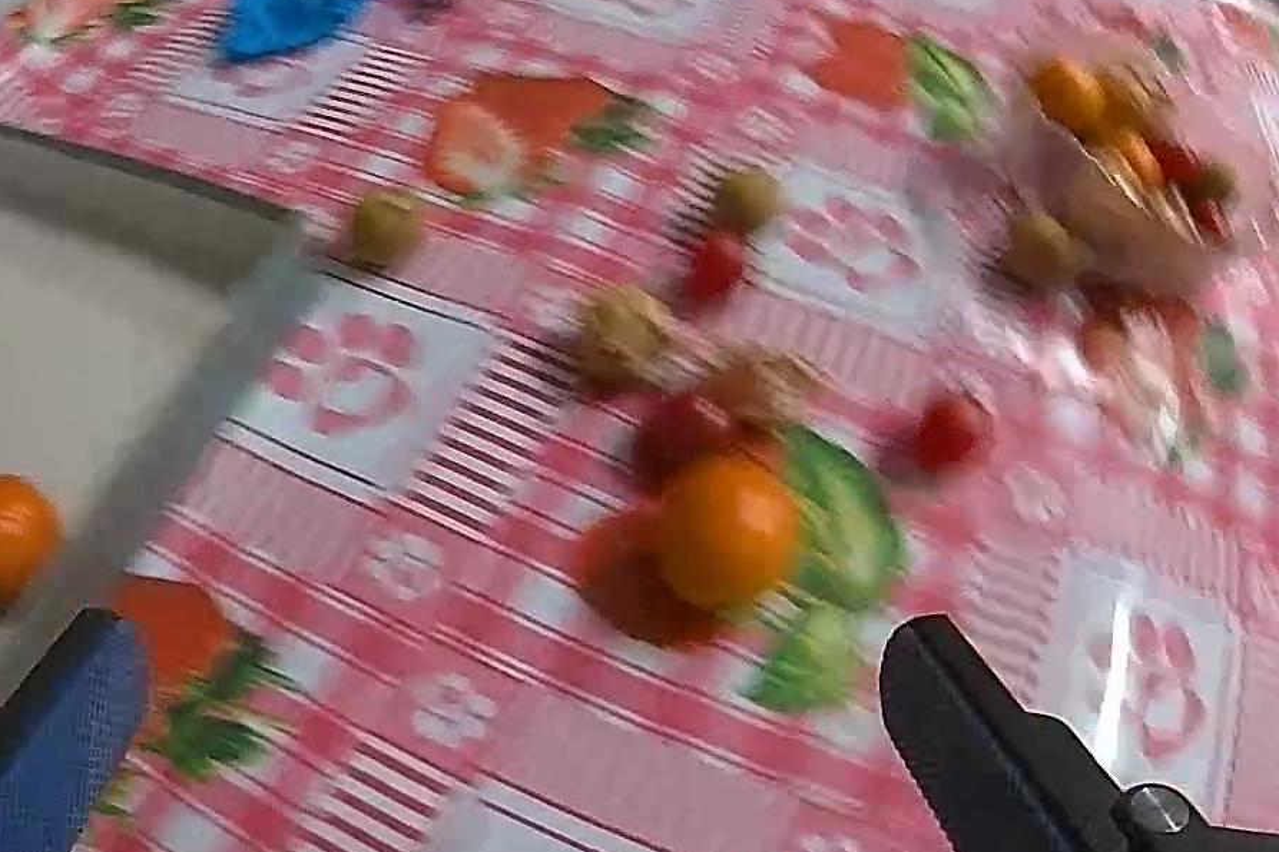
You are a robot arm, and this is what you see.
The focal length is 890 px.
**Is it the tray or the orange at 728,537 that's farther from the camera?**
the tray

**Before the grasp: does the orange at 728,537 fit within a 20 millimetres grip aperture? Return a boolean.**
false

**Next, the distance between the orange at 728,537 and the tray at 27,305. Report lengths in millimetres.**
242 millimetres

